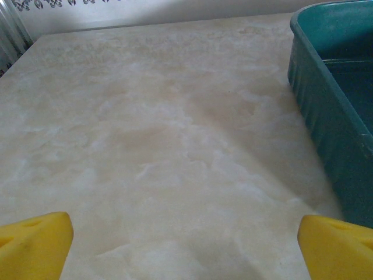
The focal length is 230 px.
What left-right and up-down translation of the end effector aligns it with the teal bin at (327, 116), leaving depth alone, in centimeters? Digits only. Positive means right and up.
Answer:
[+9.5, +2.0]
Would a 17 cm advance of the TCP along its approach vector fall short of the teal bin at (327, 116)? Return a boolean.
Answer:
False
